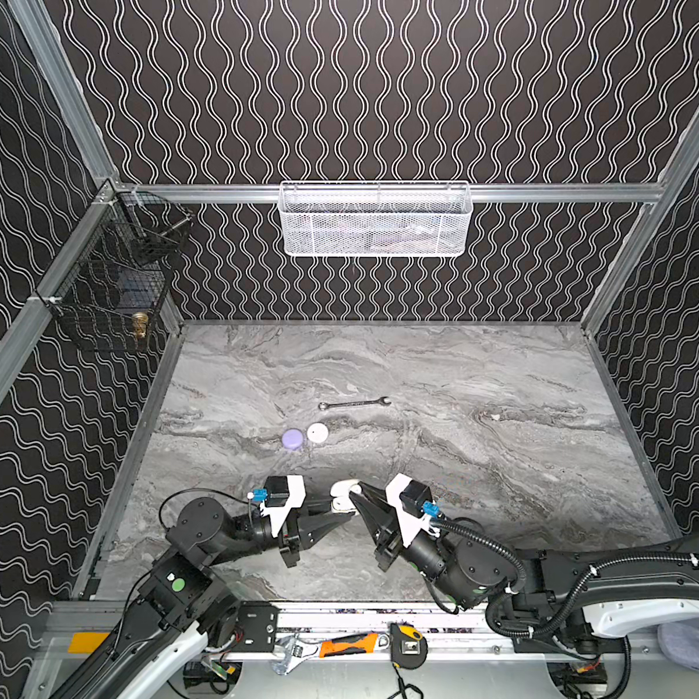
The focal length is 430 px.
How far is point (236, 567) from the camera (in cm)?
82.8
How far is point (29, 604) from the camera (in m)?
0.724
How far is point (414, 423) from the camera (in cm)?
102.8
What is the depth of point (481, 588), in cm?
47.2
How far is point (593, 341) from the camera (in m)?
1.257
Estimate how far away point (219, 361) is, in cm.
114.2
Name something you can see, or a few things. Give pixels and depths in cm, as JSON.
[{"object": "black yellow tape measure", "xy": [405, 641], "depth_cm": 72.1}, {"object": "brass padlock in basket", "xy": [140, 319], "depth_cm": 83.3}, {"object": "black wire basket", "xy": [112, 295], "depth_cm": 94.9}, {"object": "silver combination wrench", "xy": [384, 401], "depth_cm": 106.3}]
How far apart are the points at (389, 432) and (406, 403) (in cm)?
9.3
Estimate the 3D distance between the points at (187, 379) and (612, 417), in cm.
104.8
